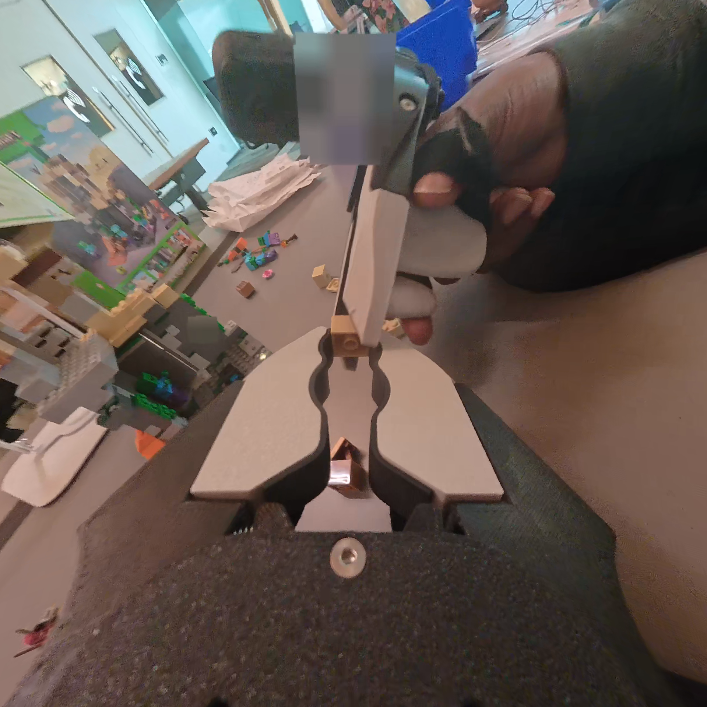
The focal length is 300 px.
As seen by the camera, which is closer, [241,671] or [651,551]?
[241,671]

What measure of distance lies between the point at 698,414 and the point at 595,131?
0.138 meters

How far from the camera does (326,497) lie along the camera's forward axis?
0.176 m

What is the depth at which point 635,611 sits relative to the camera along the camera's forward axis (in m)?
0.103

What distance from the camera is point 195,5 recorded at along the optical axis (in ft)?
14.033

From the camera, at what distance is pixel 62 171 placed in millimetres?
422

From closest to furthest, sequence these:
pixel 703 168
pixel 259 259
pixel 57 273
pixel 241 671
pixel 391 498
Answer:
pixel 241 671, pixel 391 498, pixel 703 168, pixel 57 273, pixel 259 259

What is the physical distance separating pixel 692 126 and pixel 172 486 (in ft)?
0.850

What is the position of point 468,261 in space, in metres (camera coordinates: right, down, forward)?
(0.048, -0.038, 0.123)

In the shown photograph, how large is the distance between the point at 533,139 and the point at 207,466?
186 mm

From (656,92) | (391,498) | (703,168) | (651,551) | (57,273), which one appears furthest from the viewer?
(57,273)

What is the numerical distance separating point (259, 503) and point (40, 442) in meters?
0.499

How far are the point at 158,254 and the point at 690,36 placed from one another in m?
0.624

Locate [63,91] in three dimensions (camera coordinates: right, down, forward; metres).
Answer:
(-3.490, -3.148, 3.569)

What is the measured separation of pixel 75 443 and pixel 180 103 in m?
6.447

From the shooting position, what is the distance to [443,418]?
3.20 inches

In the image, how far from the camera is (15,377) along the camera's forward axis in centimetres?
19.7

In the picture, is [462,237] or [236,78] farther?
[236,78]

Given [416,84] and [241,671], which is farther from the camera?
[416,84]

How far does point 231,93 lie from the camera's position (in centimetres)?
15.0

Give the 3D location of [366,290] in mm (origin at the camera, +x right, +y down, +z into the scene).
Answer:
(5, -23, 108)

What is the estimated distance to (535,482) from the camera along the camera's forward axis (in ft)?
0.216

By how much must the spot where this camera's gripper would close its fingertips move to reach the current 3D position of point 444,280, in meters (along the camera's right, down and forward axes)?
(0.057, -0.035, 0.038)

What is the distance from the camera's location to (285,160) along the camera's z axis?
22.48 inches

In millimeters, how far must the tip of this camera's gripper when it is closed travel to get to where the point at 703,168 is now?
218

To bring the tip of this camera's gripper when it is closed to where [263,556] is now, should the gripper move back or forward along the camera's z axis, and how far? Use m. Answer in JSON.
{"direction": "back", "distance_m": 0.095}

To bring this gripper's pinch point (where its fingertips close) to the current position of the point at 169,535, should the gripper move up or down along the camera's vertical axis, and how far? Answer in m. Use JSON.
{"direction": "down", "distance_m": 0.043}
